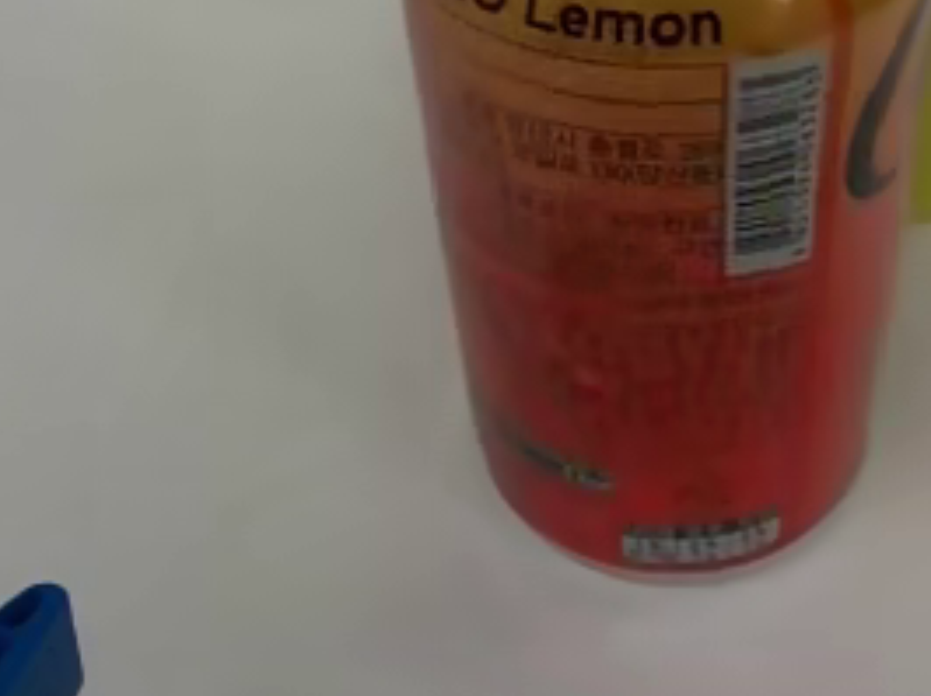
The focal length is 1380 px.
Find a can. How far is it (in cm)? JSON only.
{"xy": [670, 5], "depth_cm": 13.7}
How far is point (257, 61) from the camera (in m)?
0.317
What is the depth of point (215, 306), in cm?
25.9
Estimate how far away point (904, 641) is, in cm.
20.0
